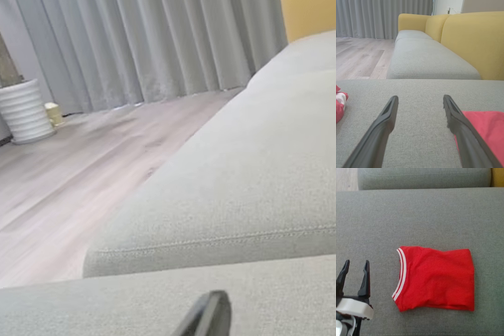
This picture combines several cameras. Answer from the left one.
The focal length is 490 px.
[INFO] distance camera to pixel (29, 85) (feet): 12
[INFO] pixel (188, 262) to pixel (42, 124) dist (feet): 11
[INFO] Distance (pixel (118, 166), pixel (98, 260)) (feet): 6
[INFO] pixel (93, 185) / pixel (29, 85) distance (feet): 5
[INFO] pixel (93, 185) depth (from camera) (feet): 8
[INFO] lens-to-pixel (328, 70) distance (feet): 5
